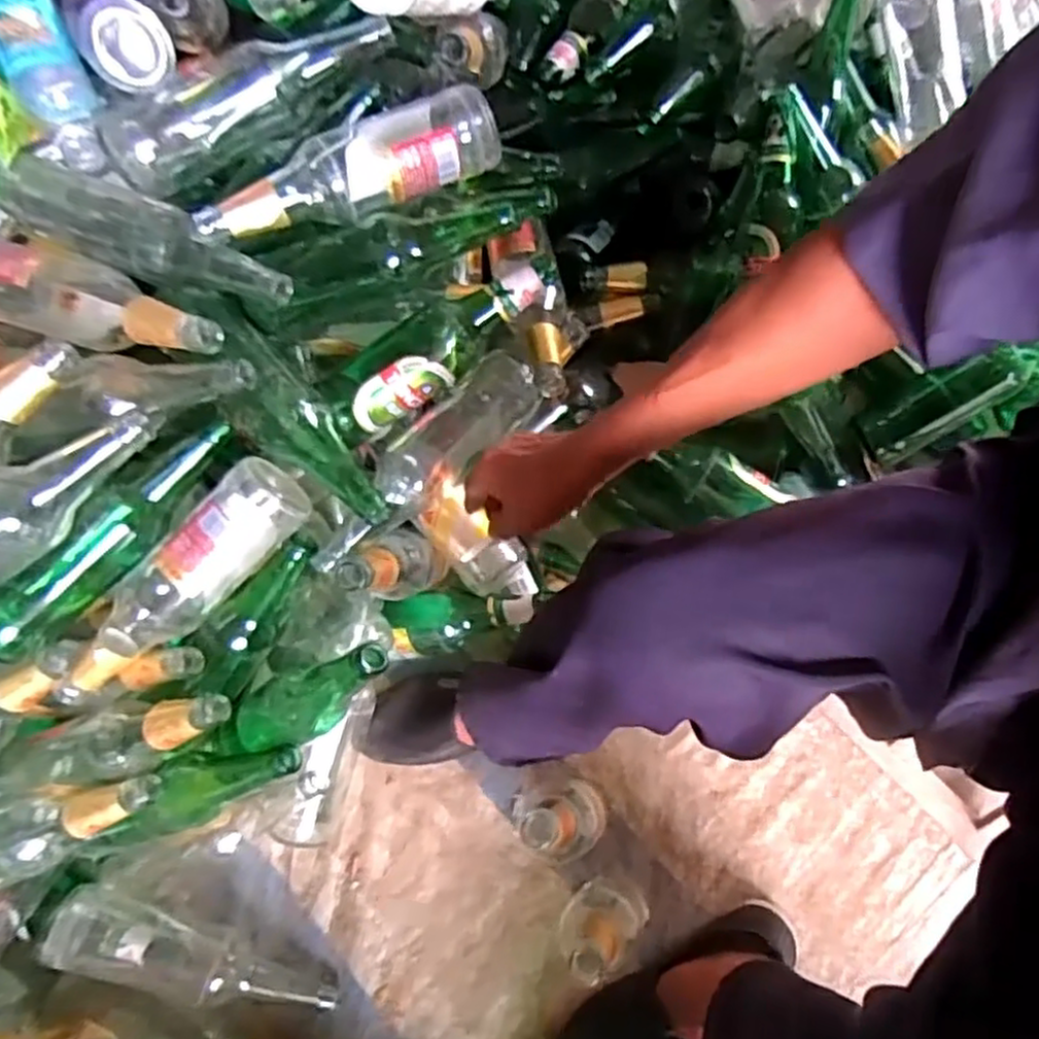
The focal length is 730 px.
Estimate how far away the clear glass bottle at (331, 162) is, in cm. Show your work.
Edges: (197, 226), (495, 117)
Physical size ~ 27.3 cm
Apparent size = sqrt((495 - 197)**2 + (226 - 117)**2) = 317 px
Depth = focal length * physical size / apparent size = 730 * 27.3 / 317 = 62.9 cm
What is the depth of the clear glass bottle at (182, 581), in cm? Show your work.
Edges: (59, 705), (288, 476)
Physical size ~ 27.7 cm
Apparent size = sqrt((288 - 59)**2 + (705 - 476)**2) = 324 px
Depth = focal length * physical size / apparent size = 730 * 27.7 / 324 = 62.4 cm
